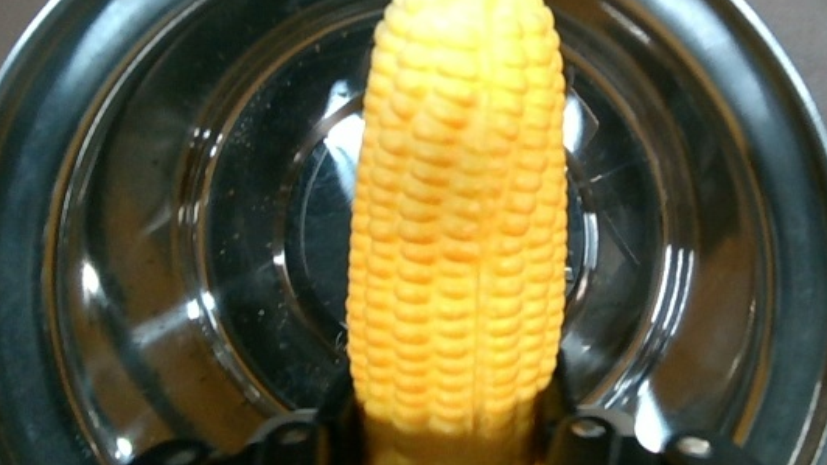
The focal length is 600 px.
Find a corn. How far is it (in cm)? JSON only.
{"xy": [456, 276], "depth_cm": 11.9}
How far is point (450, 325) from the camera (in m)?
0.121
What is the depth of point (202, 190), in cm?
22.7
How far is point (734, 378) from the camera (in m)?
0.201
